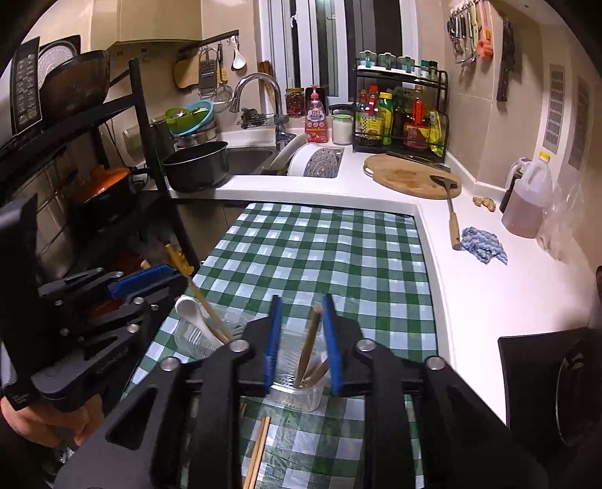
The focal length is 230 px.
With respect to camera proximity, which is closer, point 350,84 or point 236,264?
point 236,264

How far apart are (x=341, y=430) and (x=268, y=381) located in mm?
267

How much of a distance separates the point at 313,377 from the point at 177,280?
0.425 feet

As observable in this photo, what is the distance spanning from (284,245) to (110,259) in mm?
551

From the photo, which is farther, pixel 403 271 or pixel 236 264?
pixel 236 264

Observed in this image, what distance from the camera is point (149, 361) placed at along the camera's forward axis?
305 mm

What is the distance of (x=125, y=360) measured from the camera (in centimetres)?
8.5

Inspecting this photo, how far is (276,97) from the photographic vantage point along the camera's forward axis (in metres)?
0.842

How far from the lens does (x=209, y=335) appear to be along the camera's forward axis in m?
0.225

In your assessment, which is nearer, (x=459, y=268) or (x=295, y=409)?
(x=295, y=409)

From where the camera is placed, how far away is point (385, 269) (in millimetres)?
456

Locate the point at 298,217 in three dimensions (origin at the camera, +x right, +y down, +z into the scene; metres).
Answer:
(-0.007, -0.075, 0.612)

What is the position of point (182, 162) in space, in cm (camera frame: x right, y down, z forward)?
(-33.4, -23.6, 56.1)

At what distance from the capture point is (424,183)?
24.02 inches

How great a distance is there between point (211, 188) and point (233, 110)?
14.12 inches

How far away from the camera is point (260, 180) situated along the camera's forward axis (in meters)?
0.703

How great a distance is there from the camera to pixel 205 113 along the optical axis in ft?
3.008

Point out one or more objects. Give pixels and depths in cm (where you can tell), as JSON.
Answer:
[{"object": "black pot", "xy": [196, 169], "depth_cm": 59.5}, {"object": "wooden chopstick", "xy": [310, 338]}, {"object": "white counter", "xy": [489, 285], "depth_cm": 32.6}, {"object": "cutting board", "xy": [406, 176], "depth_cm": 64.9}]
